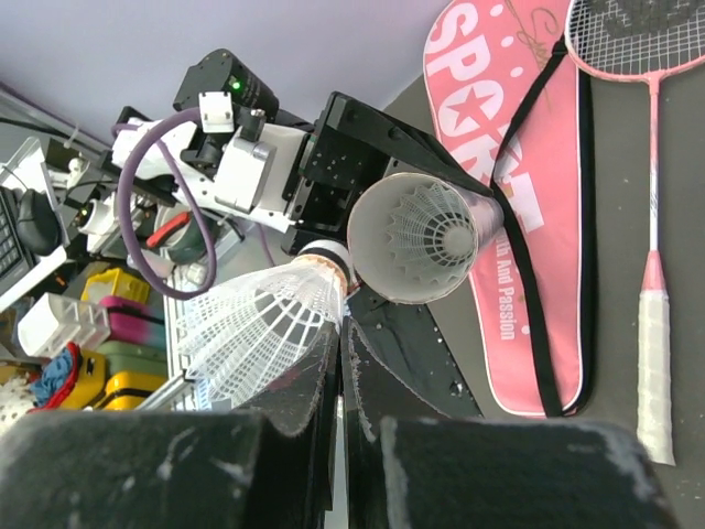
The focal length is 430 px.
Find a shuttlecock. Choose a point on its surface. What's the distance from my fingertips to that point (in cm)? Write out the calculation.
Where the fingertips would meet: at (341, 326), depth ≈ 14.9 cm
Shuttlecock: at (420, 230), depth ≈ 26.2 cm
Ahead = object depth − fingertip depth = 26.2 − 14.9 = 11.3 cm
Right of the fingertips ≈ 4.5 cm
Down from the fingertips ≈ -4.3 cm
Total distance = √(ahead² + right² + down²) = √(11.3² + 4.5² + (-4.3)²) = 12.9 cm
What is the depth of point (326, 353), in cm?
10.9
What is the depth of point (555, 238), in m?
0.516
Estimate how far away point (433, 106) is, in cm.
70.1
